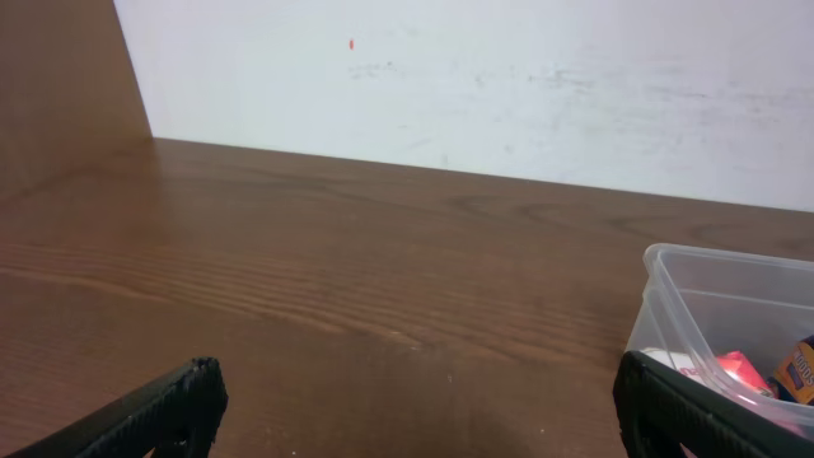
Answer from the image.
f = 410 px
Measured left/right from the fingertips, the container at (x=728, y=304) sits 238 millimeters right.
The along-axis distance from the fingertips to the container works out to 180 millimeters.
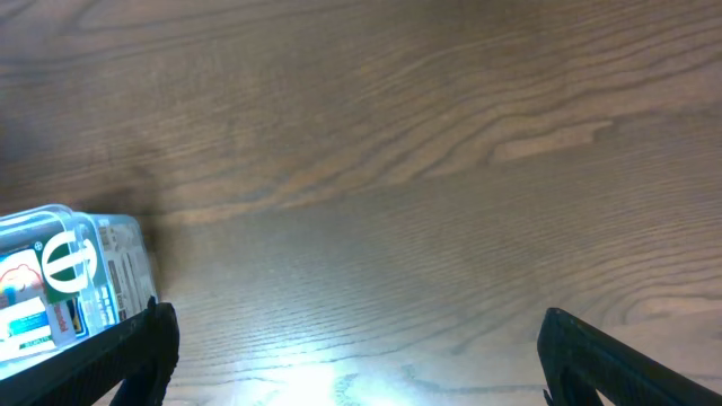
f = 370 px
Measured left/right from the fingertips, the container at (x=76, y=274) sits 255 millimeters left.
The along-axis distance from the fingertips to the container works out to 196 millimeters.
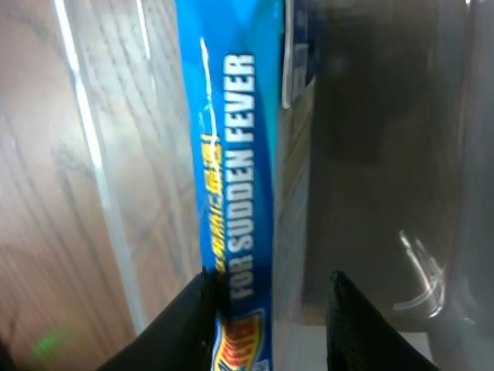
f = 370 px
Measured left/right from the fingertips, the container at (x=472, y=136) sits 96 millimeters right.
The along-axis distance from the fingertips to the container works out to 93 millimeters.
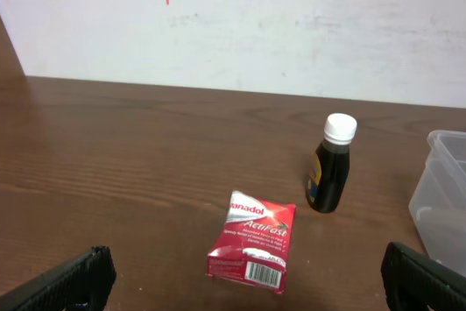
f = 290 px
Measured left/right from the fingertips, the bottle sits 91 millimeters right.
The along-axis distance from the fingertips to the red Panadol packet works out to 109 millimeters.
